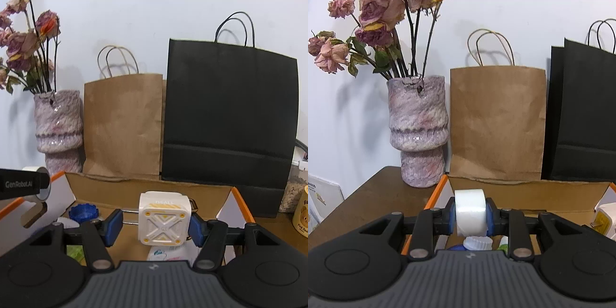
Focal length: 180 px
1. between the white tape roll near (470, 211) and the point at (356, 72) which is further from camera
point at (356, 72)
2. Checking: how far is the white ribbed bottle cap near (478, 242) from my camera right now in centimetres? Just the number.
21
3. I wonder if the point at (493, 247) is further away from the camera than the point at (391, 85). True or false?
false
4. What's the z-distance of the point at (418, 174) from the camera in centimetres? Just the number.
38
5. depth from camera for the point at (545, 189)
(Unit: centimetres) Just the number.
29
6. Give me the depth of the point at (364, 50). (Unit: centimetres) Just the number.
31
7. What depth would a depth sensor at the camera report for the point at (537, 302) in centimetres? Just the number.
3
8. How far is the white ribbed bottle cap near (478, 242) to the white tape roll near (470, 211) in centimetres? Just the number.
12
